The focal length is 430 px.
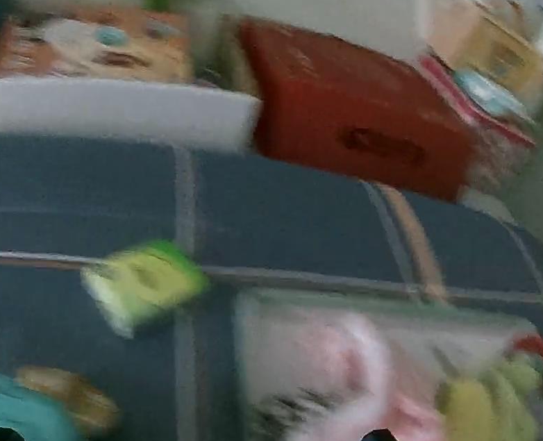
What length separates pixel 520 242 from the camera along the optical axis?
51.5 cm

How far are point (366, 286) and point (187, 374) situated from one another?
0.567 ft

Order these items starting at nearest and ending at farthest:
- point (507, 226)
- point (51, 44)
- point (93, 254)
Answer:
point (93, 254)
point (51, 44)
point (507, 226)

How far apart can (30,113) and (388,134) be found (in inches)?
17.05

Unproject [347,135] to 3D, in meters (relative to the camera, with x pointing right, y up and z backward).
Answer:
(0.099, 0.111, -0.540)

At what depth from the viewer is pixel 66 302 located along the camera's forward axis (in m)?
0.24

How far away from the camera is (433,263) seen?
40.2cm

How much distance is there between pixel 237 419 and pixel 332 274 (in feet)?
0.49

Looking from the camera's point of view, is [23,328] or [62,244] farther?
[62,244]

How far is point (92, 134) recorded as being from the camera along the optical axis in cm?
40.2

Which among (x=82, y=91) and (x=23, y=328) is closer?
(x=23, y=328)

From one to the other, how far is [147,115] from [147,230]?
0.516ft

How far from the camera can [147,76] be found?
17.58 inches

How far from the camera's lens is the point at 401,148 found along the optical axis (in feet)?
1.88

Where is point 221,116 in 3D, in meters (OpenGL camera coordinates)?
(-0.048, 0.109, -0.435)

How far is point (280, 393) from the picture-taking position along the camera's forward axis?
24.5cm

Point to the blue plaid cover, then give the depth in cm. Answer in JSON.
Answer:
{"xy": [53, 214], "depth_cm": 29.1}

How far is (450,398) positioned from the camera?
0.784ft
